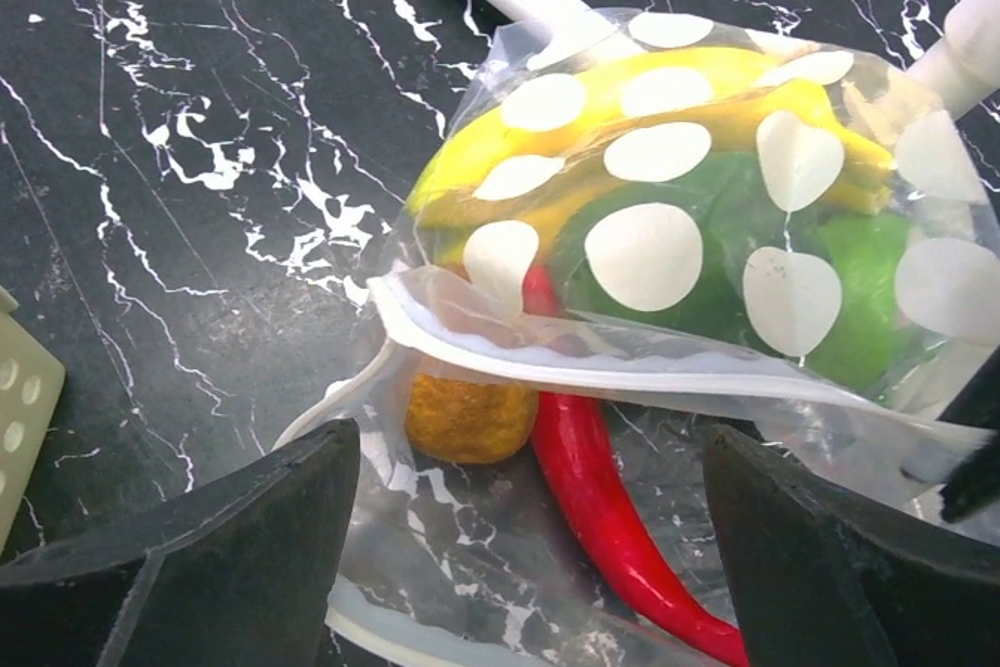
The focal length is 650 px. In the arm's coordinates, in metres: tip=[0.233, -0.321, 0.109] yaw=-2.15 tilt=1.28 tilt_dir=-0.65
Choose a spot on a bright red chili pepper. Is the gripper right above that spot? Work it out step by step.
Bright red chili pepper: pixel (570, 439)
Going straight down, the gripper lands at: (528, 440)
Gap right in the image ~ 0.029 m
Gap up in the image ~ 0.020 m
Image right, in the arm's axes = (cos(yaw), sin(yaw)) = (cos(-2.15), sin(-2.15)) = (-0.547, -0.837)
Image up, in the arm's axes = (-sin(yaw), cos(yaw)) = (0.837, -0.547)
Move = gap right * image right + gap up * image up = 0.029 * (-0.547, -0.837) + 0.020 * (0.837, -0.547) = (0.001, -0.035) m
New position = tip + move = (0.233, -0.321) + (0.001, -0.035) = (0.234, -0.356) m
Length of the move = sqrt(0.001**2 + (-0.035)**2) = 0.035 m
Lined up (within 0.02 m)? 0.035 >= 0.02, so no
